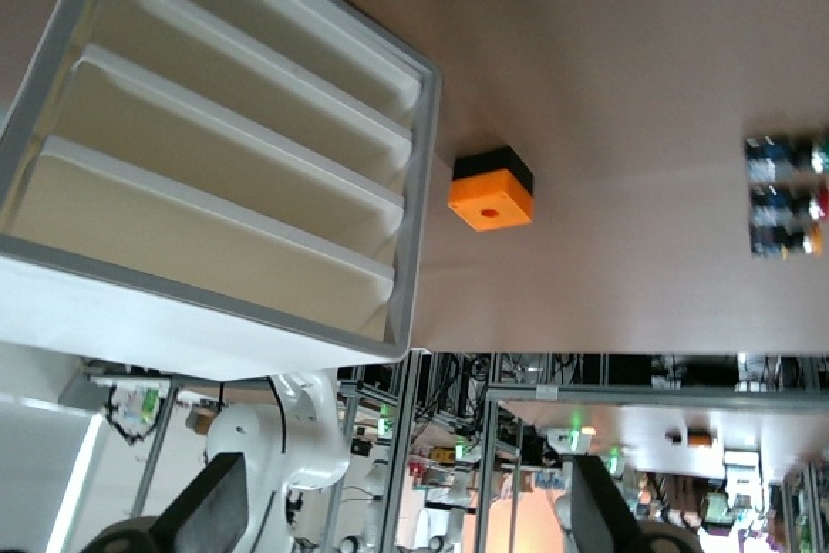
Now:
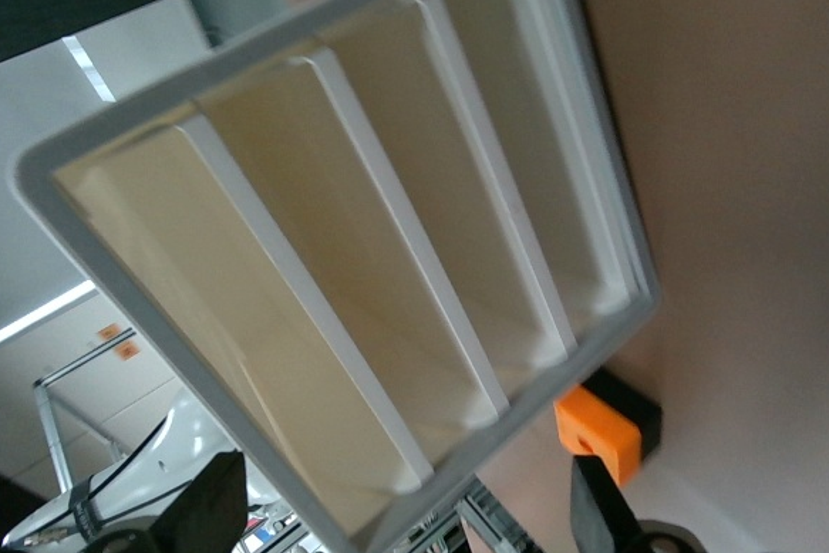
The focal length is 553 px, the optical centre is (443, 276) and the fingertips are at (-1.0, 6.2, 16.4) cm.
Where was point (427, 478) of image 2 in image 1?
[393, 275]
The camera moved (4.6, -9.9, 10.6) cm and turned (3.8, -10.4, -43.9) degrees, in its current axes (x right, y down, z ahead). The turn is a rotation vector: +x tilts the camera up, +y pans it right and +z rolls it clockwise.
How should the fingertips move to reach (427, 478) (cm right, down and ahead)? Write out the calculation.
In image 1: (393, 275)
Lens distortion: small
Without the rotation = (393, 275) rotated by (-3.8, 10.4, 43.9) degrees = (485, 311)
Disparity in y = 311 - 478 = -167 px
Pixels from centre = 311 - 276 = 35 px
Depth = (focal length * move down - pixels from centre * move ahead) / disparity = (553 * (-9.9) - 35 * 10.6) / (-167) = (-5474.7 - 371) / (-167) = -5845.7 / (-167) = 35.0 cm
Right of the camera = (x - centre x) * depth / focal length = (427 - 443) * 35.0 / 553 = -1.0 cm
Down from the camera = (y - centre y) * depth / focal length = (478 - 276) * 35.0 / 553 = 12.8 cm
From the fingertips = (right, down, depth) - fingertips = (-1.0, 12.8, 35.0) - (-1.0, 6.2, 16.4) = (0.0, 6.6, 18.6) cm
Between the fingers? no
